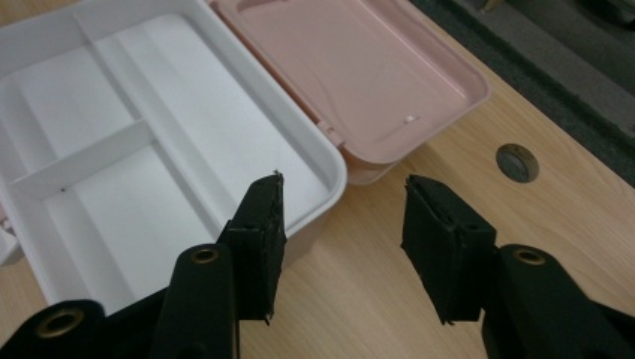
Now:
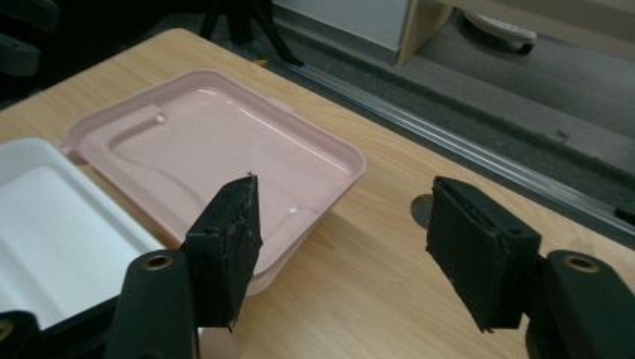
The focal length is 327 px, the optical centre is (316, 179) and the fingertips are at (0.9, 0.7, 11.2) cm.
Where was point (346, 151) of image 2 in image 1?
[469, 75]
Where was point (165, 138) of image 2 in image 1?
[289, 17]
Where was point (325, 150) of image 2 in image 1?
[447, 70]
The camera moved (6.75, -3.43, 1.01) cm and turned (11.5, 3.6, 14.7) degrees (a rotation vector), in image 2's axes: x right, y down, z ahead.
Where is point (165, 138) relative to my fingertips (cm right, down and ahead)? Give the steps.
Same point in image 1: (289, 17)
Lens distortion: small
With the camera's turn undone = (289, 17) rotated by (-11.5, -3.6, -14.7) degrees = (241, 104)
Disparity in x = 241 − 165 = 76 px
Pixels from centre = 241 − 316 = -75 px
Depth = (focal length × move right − pixels from centre × move ahead) / disparity = (327 × 6.75 − (-75) × 1.01) / 76 = (2207.25 − (-75.75)) / 76 = 2283 / 76 = 30.0 cm
Right of the camera = (x − centre x) × depth / focal length = (165 − 316) × 30.0 / 327 = -13.9 cm
Down from the camera = (y − centre y) × depth / focal length = (138 − 179) × 30.0 / 327 = -3.8 cm
Offset = (right, down, depth) − fingertips = (-13.9, -3.8, 30.0) − (0.9, 0.7, 11.2) = (-14.8, -4.5, 18.8) cm
Is that point where the fingertips would close? no
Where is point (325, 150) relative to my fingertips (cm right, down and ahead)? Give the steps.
Same point in image 1: (447, 70)
Lens distortion: small
With the camera's turn undone = (447, 70) rotated by (-11.5, -3.6, -14.7) degrees = (396, 115)
Disparity in x = 396 − 325 = 71 px
Pixels from centre = 396 − 316 = 80 px
Depth = (focal length × move right − pixels from centre × move ahead) / disparity = (327 × 6.75 − 80 × 1.01) / 71 = (2207.25 − 80.8) / 71 = 2126.45 / 71 = 29.9 cm
Right of the camera = (x − centre x) × depth / focal length = (325 − 316) × 29.9 / 327 = 0.8 cm
Down from the camera = (y − centre y) × depth / focal length = (150 − 179) × 29.9 / 327 = -2.7 cm
Offset = (right, down, depth) − fingertips = (0.8, -2.7, 29.9) − (0.9, 0.7, 11.2) = (-0.1, -3.4, 18.7) cm
Is that point where the fingertips would close? no
